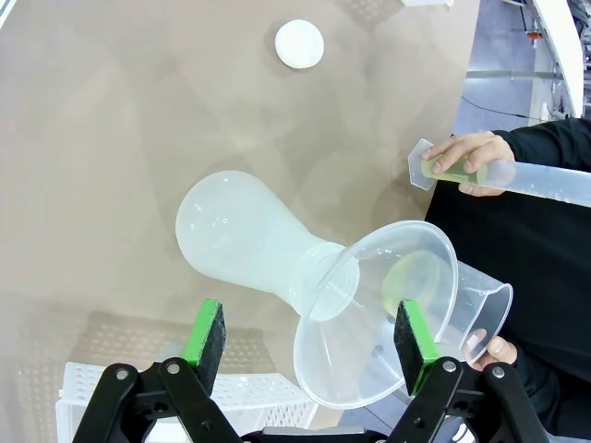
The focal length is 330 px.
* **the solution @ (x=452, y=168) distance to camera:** 0.354 m
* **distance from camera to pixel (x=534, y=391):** 0.384 m
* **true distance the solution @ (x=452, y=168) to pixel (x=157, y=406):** 0.369 m
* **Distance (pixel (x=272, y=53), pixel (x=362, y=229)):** 0.243 m
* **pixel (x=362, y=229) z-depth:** 0.430 m
